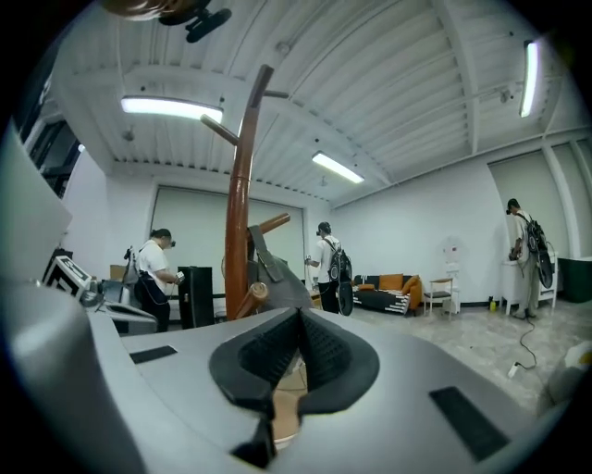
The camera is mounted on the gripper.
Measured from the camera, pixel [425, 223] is 258.1 centimetres away.
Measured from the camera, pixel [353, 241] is 426.4 centimetres away.
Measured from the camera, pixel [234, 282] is 18.2 centimetres away.
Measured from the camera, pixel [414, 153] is 225.4 centimetres away.
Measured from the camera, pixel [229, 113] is 151.9 centimetres away.
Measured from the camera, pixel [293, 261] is 417.6 centimetres away.
